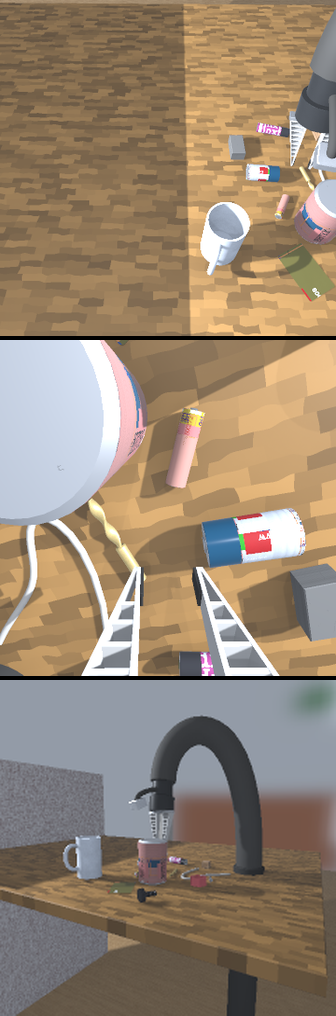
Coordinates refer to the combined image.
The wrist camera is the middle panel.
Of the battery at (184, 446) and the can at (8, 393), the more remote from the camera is the battery.
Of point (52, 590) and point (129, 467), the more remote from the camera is point (52, 590).
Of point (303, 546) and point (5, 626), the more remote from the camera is point (5, 626).
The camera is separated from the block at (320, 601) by 7.7 inches.
